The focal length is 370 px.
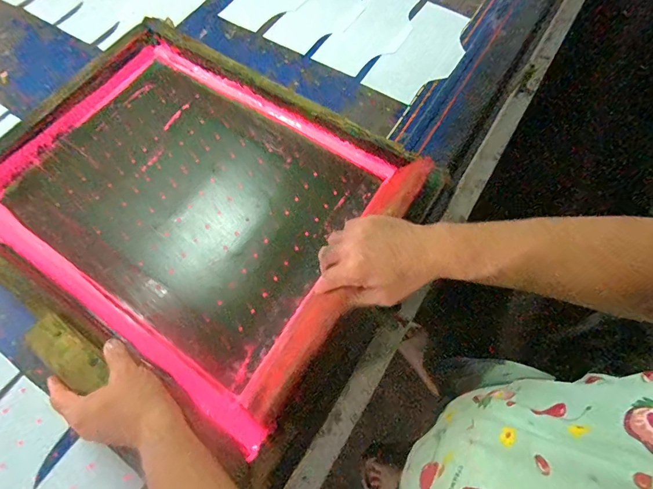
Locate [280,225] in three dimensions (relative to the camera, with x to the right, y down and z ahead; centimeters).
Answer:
(-7.3, -3.1, 59.4)

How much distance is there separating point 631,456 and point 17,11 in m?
1.275

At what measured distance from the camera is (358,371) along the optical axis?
0.503 metres

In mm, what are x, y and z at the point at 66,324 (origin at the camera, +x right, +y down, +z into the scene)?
(-331, 102, 472)

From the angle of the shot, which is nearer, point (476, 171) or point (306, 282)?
point (306, 282)

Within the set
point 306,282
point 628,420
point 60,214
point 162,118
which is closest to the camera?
point 628,420

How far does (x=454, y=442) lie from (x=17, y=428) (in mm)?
537

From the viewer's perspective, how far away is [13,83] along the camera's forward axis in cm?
74.7

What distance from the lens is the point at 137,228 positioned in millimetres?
599

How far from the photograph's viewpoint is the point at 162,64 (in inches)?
29.30

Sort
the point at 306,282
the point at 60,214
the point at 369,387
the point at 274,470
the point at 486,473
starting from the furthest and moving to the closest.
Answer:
the point at 60,214 > the point at 306,282 > the point at 369,387 > the point at 274,470 > the point at 486,473

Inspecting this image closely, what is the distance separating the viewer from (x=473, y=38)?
76.7 centimetres

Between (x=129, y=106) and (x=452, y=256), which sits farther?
(x=129, y=106)

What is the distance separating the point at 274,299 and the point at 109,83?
0.550m

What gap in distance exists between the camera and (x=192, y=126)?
681 mm

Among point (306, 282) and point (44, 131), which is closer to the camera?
point (306, 282)

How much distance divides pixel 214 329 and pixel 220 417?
0.117 m

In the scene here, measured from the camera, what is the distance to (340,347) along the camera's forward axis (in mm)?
501

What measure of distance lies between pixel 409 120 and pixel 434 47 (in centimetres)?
22.4

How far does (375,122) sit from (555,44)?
0.448 metres

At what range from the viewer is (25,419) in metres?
0.480

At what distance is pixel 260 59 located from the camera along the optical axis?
0.751m

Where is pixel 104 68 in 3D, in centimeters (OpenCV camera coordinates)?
(-43.1, -34.2, 72.1)
